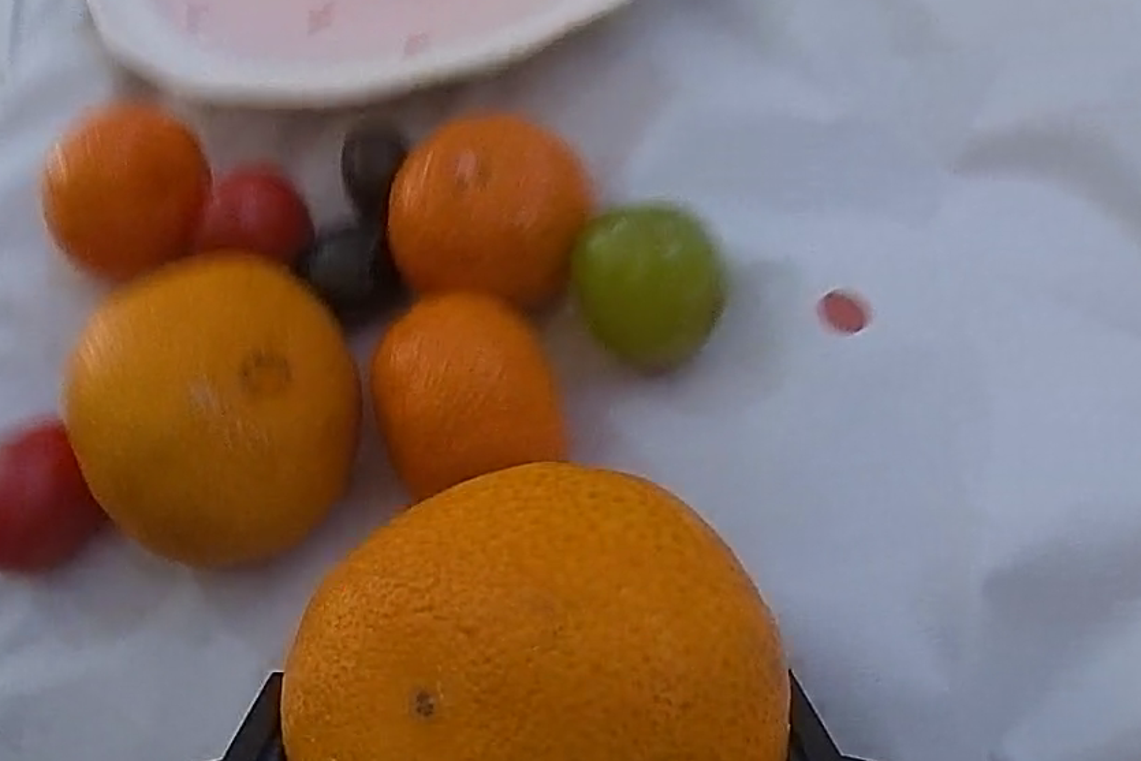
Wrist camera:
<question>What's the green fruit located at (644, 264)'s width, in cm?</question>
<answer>Roughly 3.2 cm</answer>
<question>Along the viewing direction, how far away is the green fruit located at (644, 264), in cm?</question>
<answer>Roughly 16.9 cm</answer>
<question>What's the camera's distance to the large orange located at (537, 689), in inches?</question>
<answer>Roughly 3.3 in</answer>
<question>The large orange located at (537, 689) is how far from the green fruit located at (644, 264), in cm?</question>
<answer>Roughly 10.9 cm</answer>
